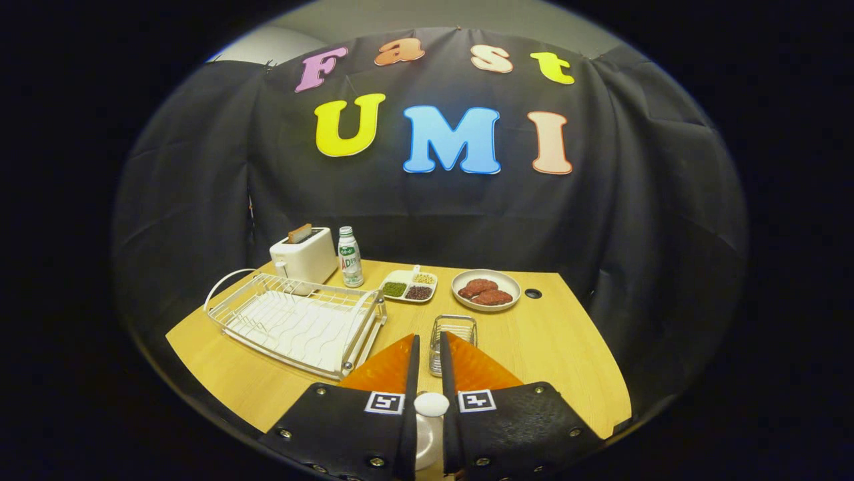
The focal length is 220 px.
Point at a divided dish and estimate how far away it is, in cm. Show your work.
Pixel: (400, 275)
Opposite edges: (383, 281), (436, 286)
Size in pixels = sqrt((436 - 383)^2 + (286 - 281)^2) = 53 px
Real size ≈ 16.3 cm
Depth = focal length * real size / size in pixels = 220 * 16.3 / 53 = 67.7 cm
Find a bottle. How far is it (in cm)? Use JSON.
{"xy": [349, 257], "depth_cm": 58.2}
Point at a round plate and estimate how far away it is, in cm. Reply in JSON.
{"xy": [514, 284], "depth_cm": 61.6}
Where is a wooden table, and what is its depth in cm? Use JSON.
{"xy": [547, 347], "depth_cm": 38.4}
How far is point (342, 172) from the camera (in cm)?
74.1
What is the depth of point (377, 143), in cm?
69.7
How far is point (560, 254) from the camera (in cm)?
79.2
